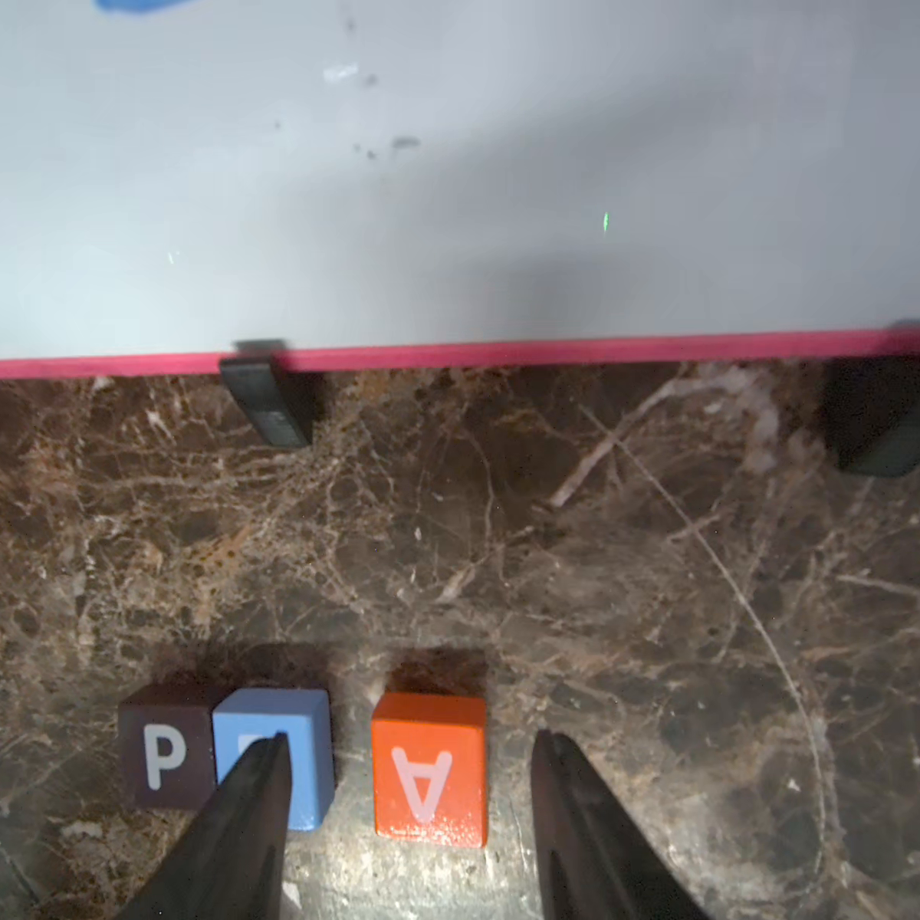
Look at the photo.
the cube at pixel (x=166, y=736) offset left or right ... Left: 7 cm.
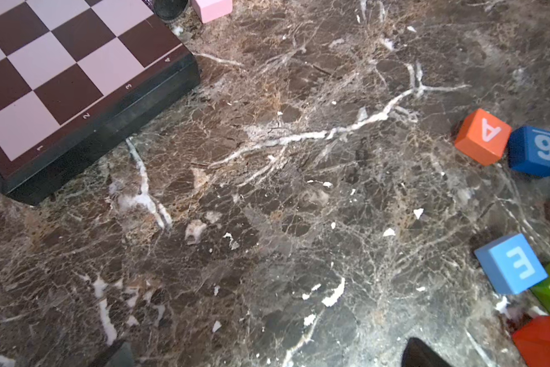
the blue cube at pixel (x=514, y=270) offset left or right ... Right: 16 cm.
